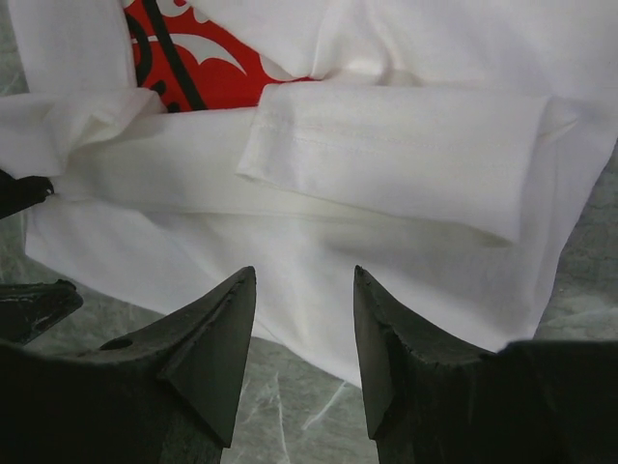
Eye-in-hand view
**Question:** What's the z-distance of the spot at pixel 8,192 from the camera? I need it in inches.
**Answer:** 7.6 in

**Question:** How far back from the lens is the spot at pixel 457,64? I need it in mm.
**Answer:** 135 mm

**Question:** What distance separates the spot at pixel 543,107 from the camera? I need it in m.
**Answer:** 0.132 m

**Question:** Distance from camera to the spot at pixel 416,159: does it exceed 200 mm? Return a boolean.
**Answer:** False

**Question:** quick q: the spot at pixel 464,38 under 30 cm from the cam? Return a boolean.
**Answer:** True

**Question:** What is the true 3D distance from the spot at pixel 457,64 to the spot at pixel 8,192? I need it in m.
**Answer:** 0.221 m

